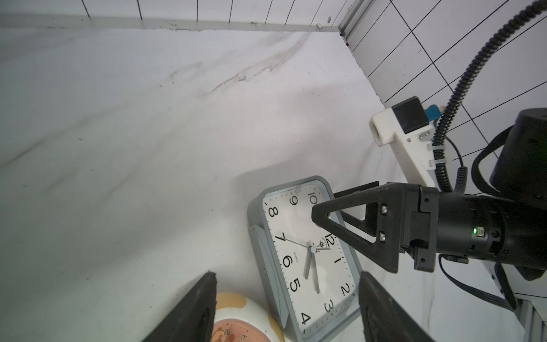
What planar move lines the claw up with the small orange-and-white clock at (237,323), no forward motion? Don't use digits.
Left by four centimetres, then down by eight centimetres.
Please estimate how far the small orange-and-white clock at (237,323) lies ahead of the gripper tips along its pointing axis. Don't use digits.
Two centimetres.
